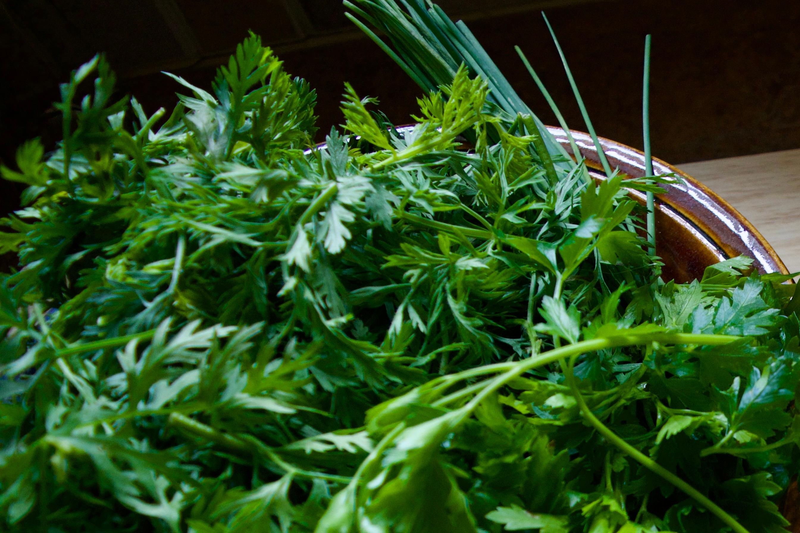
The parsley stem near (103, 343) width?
3 millimeters
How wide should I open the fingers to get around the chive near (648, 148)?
3 millimeters
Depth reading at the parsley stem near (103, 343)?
252 millimeters
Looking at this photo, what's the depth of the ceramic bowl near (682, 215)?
379 millimeters
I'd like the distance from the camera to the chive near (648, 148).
378 millimeters
